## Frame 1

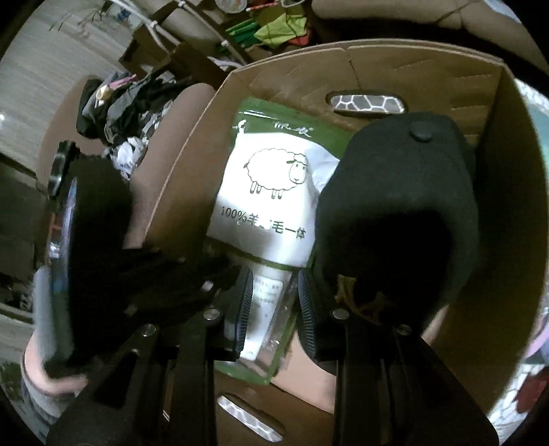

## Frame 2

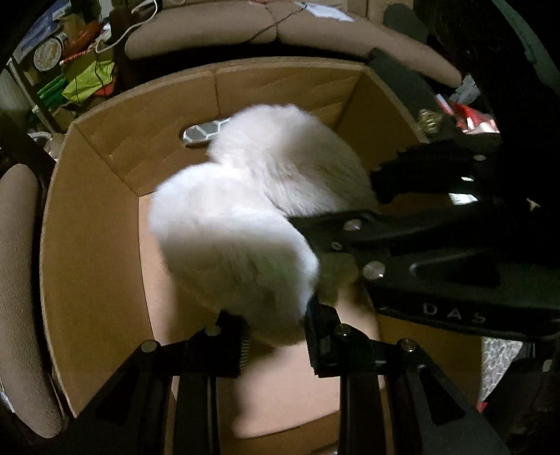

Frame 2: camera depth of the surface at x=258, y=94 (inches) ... 5.8
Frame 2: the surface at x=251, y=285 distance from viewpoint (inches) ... 3.8
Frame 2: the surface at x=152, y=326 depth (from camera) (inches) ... 8.4
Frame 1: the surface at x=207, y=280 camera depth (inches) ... 5.9
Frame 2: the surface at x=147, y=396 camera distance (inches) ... 1.8
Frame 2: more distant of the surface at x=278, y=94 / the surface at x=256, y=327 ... surface at x=278, y=94
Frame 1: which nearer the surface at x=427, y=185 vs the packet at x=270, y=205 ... surface at x=427, y=185
